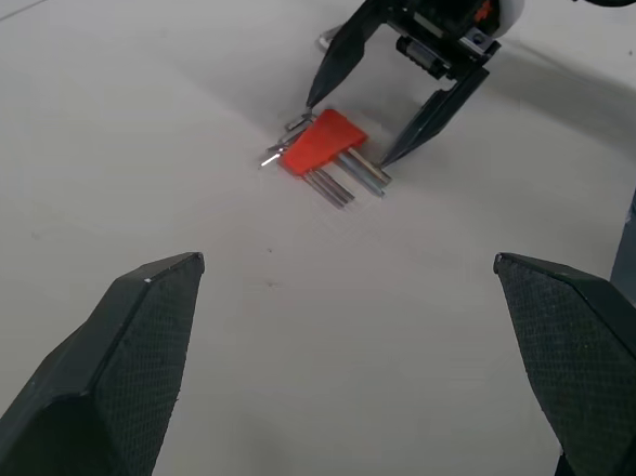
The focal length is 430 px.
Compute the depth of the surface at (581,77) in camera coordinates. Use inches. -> 12.0in
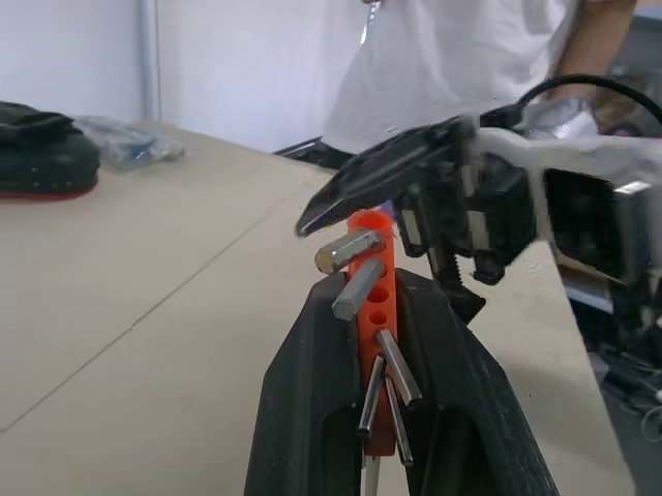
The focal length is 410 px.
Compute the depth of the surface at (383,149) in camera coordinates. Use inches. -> 6.6in
